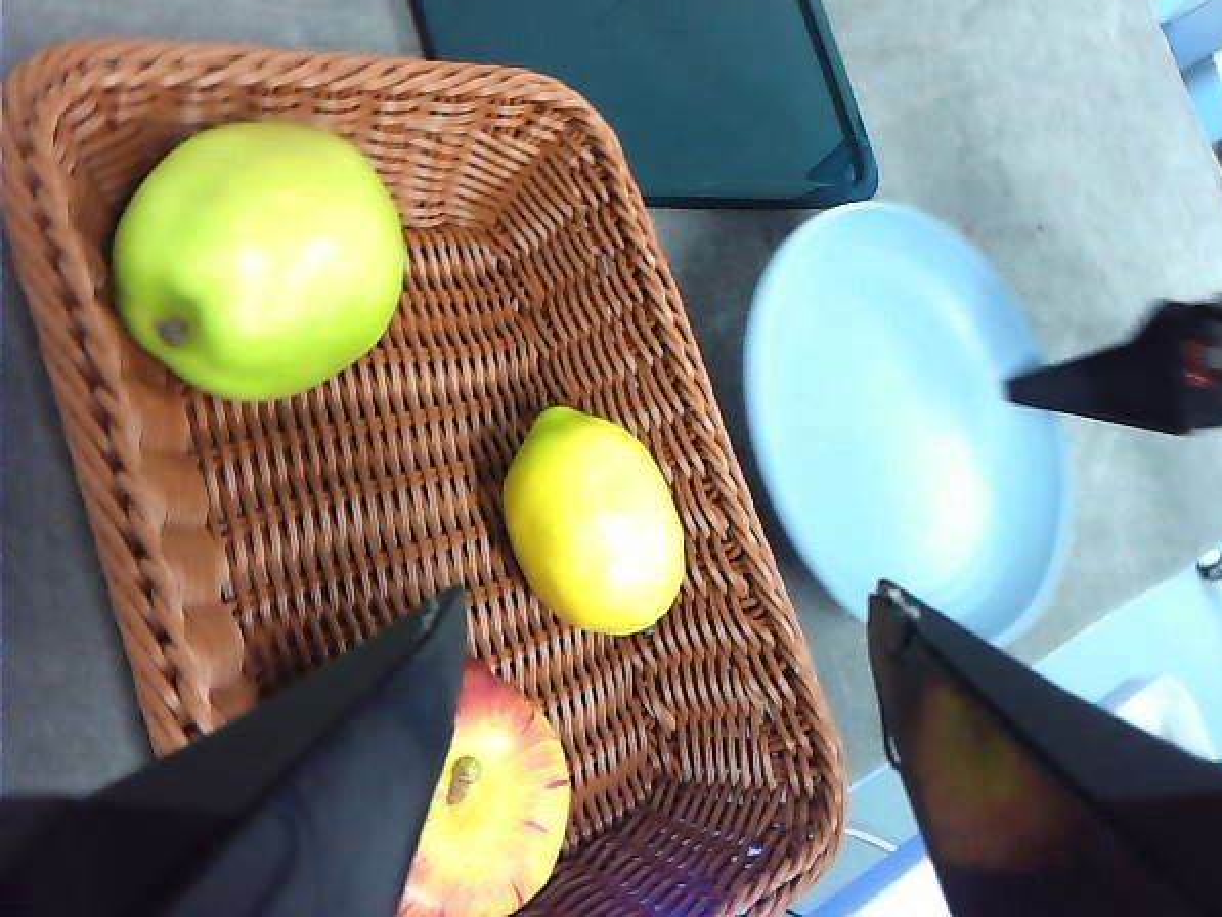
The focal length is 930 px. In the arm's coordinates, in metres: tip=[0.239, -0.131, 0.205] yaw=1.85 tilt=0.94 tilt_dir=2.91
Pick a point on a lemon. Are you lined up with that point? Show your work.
Lemon: at (592, 518)
Going straight down, the gripper lands at: (315, 739)
Error right in the picture: about 0.062 m
Error up in the picture: about 0.065 m
Picture right, in the arm's axes = (cos(yaw), sin(yaw)) = (cos(1.85), sin(1.85)) = (-0.276, 0.961)
Picture up, in the arm's axes = (-sin(yaw), cos(yaw)) = (-0.961, -0.276)
Move = error right * picture right + error up * picture up = 0.062 * (-0.276, 0.961) + 0.065 * (-0.961, -0.276) = (-0.080, 0.042) m
New position = tip + move = (0.239, -0.131) + (-0.080, 0.042) = (0.159, -0.089) m
Distance to move = sqrt((-0.080)^2 + 0.042^2) = 0.090 m
Lined up (within 0.02 m)? 0.090 >= 0.02, so no
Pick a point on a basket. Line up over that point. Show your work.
Basket: at (717, 610)
Going straight down, the gripper lands at: (315, 739)
Error right in the picture: about 0.125 m
Error up in the picture: about 0.047 m
Picture right, in the arm's axes = (cos(yaw), sin(yaw)) = (cos(1.85), sin(1.85)) = (-0.276, 0.961)
Picture up, in the arm's axes = (-sin(yaw), cos(yaw)) = (-0.961, -0.276)
Move = error right * picture right + error up * picture up = 0.125 * (-0.276, 0.961) + 0.047 * (-0.961, -0.276) = (-0.080, 0.107) m
New position = tip + move = (0.239, -0.131) + (-0.080, 0.107) = (0.159, -0.024) m
Distance to move = sqrt((-0.080)^2 + 0.107^2) = 0.134 m
Lined up before moving (within 0.02 m)? 0.134 >= 0.02, so no
